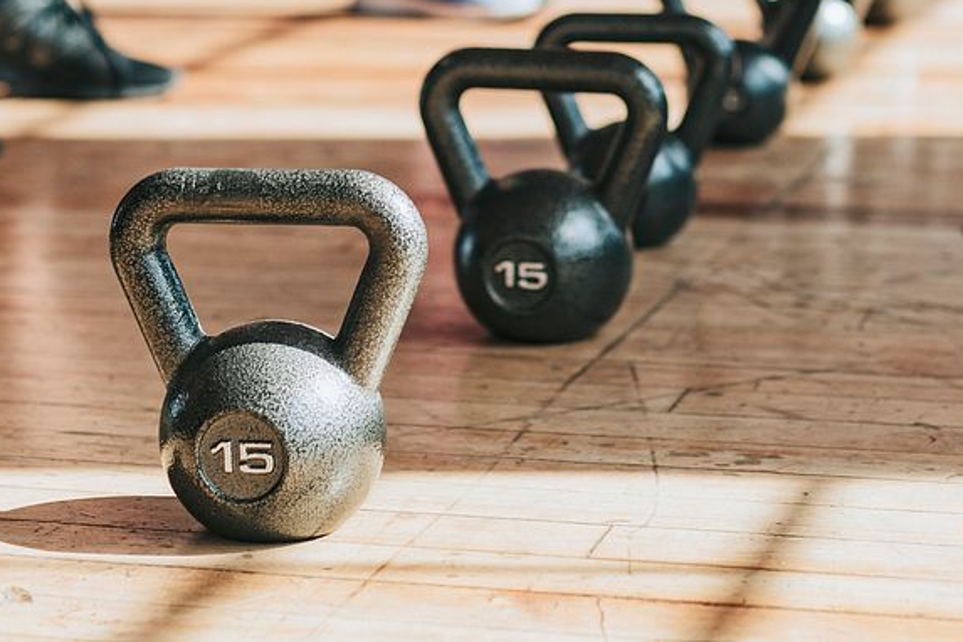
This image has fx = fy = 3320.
[request] Please work out how wide the black kettlebell at (269, 375) is. In cm, please. A rough figure will do. Answer in JSON.
[reply] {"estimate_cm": 14}
[request] Judging by the image, how wide do you think the kettlebell handle at (271, 209) is (cm)? A rough figure will do. Answer in JSON.
[reply] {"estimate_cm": 19}
[request] Quick one: depth of the black kettlebell at (269, 375) (cm)? A rough figure will do. Answer in JSON.
[reply] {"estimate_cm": 192}
[request] What's the as-the-crow-flies distance from the black kettlebell at (269, 375) to the black sneaker at (22, 39) (cm)? A rough figure will do. Answer in JSON.
[reply] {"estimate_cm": 112}
[request] Could you estimate how far the black sneaker at (22, 39) is from the camera (cm)? A rough figure will do. Answer in JSON.
[reply] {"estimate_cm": 296}
[request] What's the end-to-end length of the black kettlebell at (269, 375) (cm)? A rough figure will do. Answer in JSON.
[reply] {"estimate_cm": 22}
